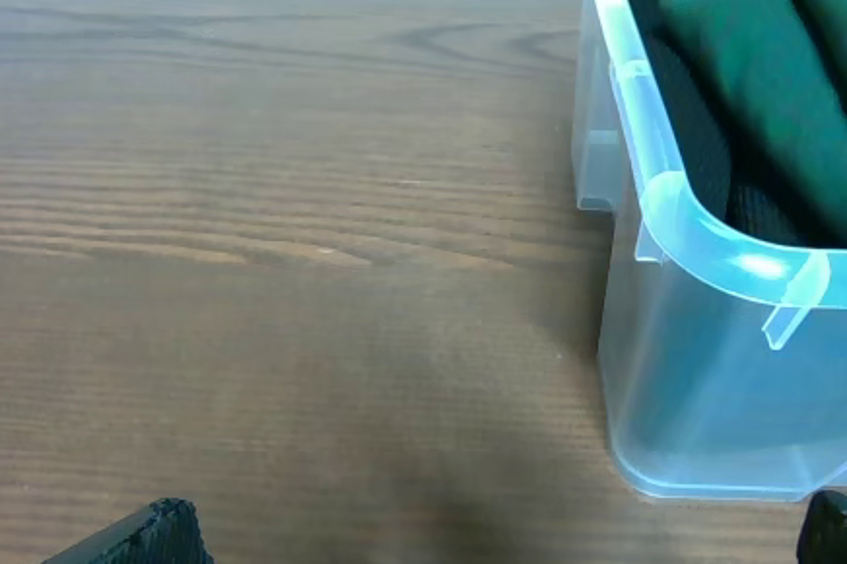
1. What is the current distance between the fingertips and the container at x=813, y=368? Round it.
Approximately 12 cm.
